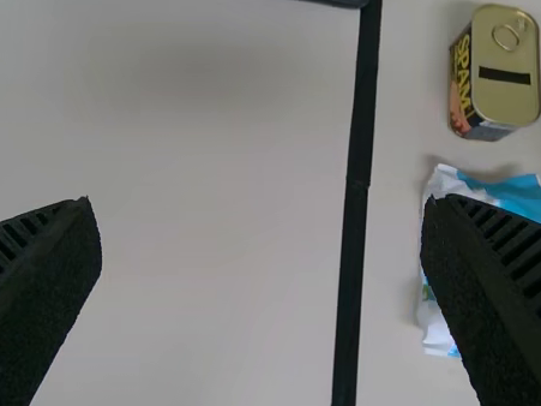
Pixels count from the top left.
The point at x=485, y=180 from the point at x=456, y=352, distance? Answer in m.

0.139 meters.

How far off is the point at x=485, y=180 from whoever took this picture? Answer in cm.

37.6 centimeters.

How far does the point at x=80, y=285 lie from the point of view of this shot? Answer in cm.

10.8 centimeters.

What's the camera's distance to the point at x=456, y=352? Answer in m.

0.328 meters.

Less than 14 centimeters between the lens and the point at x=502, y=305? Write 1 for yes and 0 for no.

1

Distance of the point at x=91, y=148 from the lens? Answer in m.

0.364 meters.

